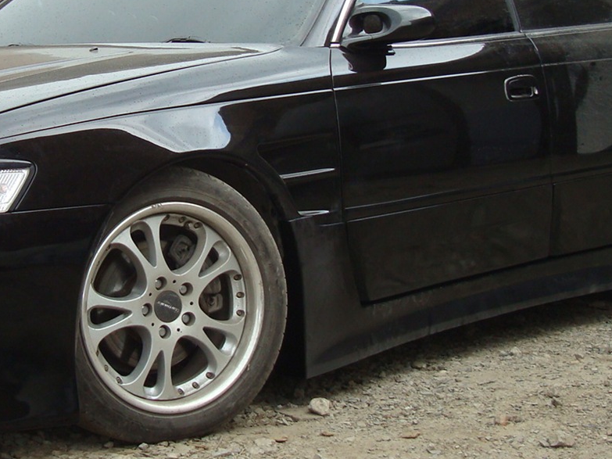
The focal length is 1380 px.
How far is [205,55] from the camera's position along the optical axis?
3.65 meters

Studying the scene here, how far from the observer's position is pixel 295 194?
3629mm

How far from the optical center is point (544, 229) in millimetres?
4515

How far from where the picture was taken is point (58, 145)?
3102mm

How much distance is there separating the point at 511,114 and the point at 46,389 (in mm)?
1931

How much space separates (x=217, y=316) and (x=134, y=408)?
368 millimetres

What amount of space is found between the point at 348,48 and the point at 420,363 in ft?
3.50

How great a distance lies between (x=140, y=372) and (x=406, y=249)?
98 cm

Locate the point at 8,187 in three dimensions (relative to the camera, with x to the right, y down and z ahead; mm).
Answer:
(-661, -93, 3014)

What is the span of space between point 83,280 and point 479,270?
1544 millimetres

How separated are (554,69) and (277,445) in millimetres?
1809

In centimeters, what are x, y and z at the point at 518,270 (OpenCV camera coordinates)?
(66, 13, 443)

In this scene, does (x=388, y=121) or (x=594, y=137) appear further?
(x=594, y=137)

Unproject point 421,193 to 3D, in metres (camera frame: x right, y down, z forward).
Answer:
(0.33, -0.10, 4.00)

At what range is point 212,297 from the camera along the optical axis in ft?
11.5

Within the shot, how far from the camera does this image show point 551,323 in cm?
500

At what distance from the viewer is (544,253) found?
454 centimetres

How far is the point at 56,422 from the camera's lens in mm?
3104

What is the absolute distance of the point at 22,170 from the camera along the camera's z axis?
3035mm
